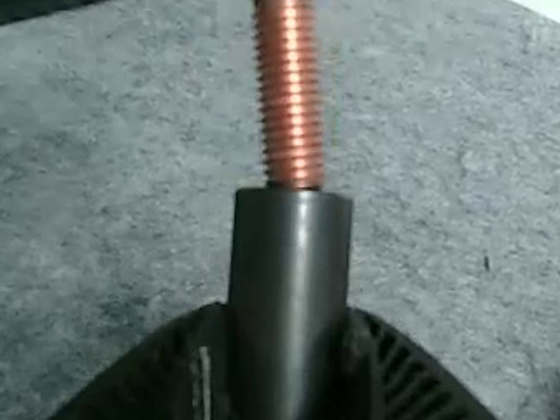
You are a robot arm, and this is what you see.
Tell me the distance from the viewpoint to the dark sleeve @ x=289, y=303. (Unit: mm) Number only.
119
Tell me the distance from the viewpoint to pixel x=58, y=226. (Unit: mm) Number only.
265
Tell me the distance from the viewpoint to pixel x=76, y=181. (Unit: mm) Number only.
282
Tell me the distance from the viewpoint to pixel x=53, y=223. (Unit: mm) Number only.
267
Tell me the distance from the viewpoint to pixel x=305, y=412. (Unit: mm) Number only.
119
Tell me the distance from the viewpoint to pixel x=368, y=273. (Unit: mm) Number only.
274
